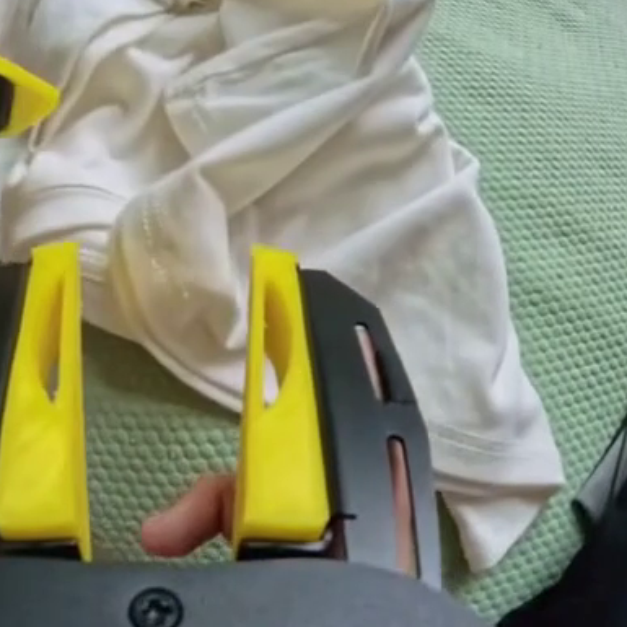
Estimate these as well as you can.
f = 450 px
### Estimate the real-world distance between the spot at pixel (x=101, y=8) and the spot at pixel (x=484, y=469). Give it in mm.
359 mm

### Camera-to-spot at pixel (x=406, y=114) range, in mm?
266 mm

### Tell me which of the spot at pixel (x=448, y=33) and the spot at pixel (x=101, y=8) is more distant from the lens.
the spot at pixel (x=448, y=33)

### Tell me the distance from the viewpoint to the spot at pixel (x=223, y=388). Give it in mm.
236 mm

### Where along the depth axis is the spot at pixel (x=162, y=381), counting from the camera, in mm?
233 mm

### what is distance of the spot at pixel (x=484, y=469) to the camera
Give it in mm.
241 mm

